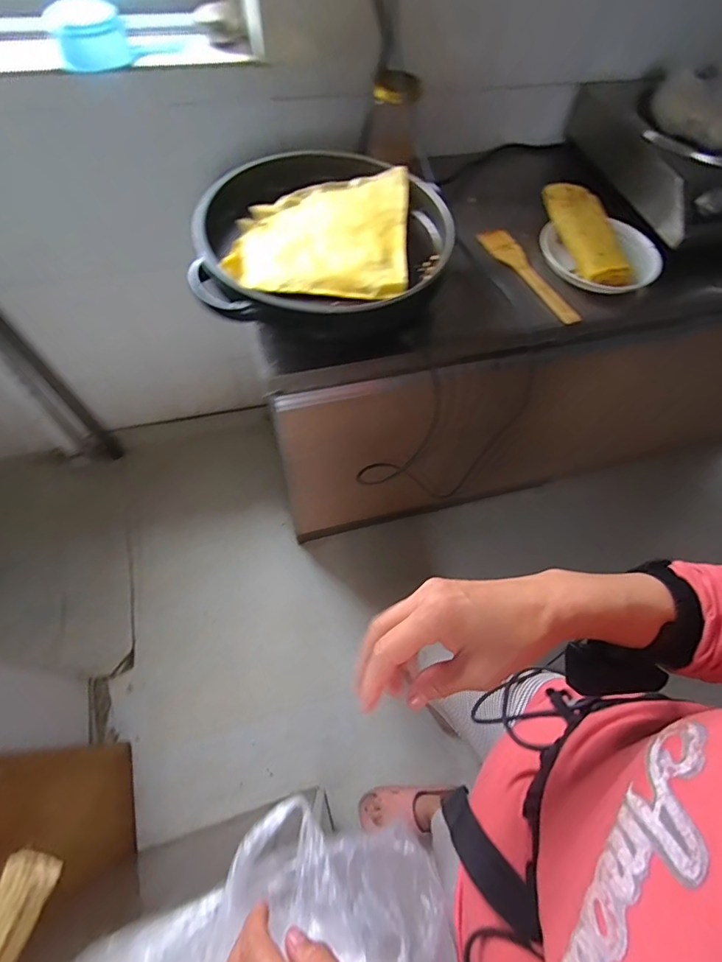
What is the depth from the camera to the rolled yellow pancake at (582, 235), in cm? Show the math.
Edge pixels: (561, 182), (613, 287)
Real size across the line of sight: about 20.3 cm
Size in the image = sqrt((613 - 561)^2 + (287 - 182)^2) = 117 px
Focal length: about 450 px
Depth = focal length * real size / size in the image = 450 * 20.3 / 117 = 78.1 cm
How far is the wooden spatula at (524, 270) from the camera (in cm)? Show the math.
Edge pixels: (486, 231), (580, 322)
Real size across the line of sight: about 22.5 cm
Size in the image = sqrt((580 - 486)^2 + (322 - 231)^2) = 131 px
Depth = focal length * real size / size in the image = 450 * 22.5 / 131 = 77.3 cm
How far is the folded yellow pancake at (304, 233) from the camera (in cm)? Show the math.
Edge pixels: (220, 261), (407, 260)
Real size across the line of sight: about 28.0 cm
Size in the image = sqrt((407 - 220)^2 + (261 - 260)^2) = 187 px
Depth = focal length * real size / size in the image = 450 * 28.0 / 187 = 67.4 cm
